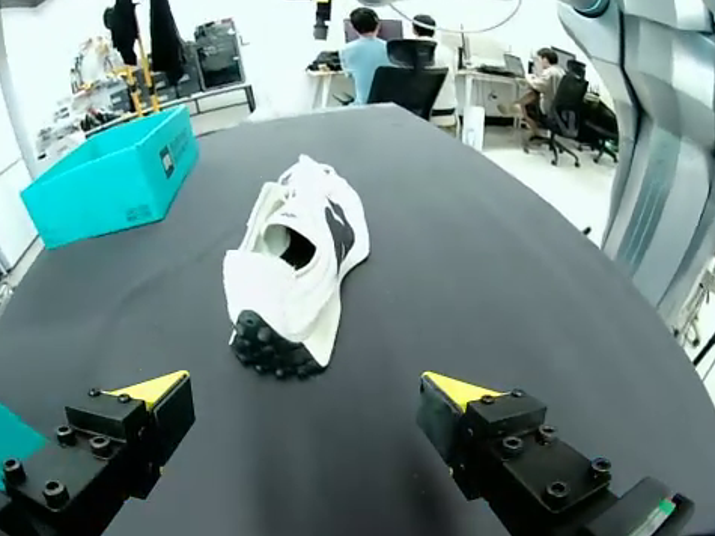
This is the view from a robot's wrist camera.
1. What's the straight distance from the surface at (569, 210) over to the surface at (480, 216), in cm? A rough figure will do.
217
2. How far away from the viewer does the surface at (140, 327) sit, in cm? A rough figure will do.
29
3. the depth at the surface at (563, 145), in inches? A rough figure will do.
110
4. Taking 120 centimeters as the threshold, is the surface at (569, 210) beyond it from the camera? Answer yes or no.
Yes
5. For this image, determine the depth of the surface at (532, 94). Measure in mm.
2618
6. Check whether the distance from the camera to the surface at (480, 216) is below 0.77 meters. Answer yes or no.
Yes
